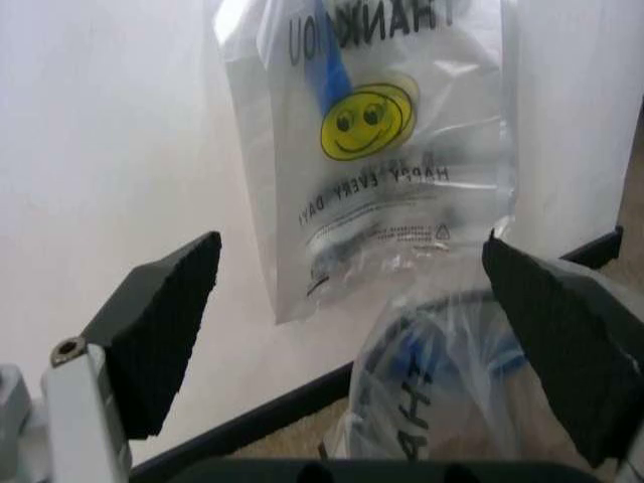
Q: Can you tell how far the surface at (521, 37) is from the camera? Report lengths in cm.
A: 43 cm
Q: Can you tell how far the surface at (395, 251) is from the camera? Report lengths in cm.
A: 45 cm
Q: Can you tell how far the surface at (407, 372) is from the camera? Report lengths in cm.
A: 31 cm
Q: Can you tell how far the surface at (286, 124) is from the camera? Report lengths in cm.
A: 34 cm
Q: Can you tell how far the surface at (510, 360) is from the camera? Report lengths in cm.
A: 30 cm
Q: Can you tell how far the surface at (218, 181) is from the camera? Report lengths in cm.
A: 40 cm
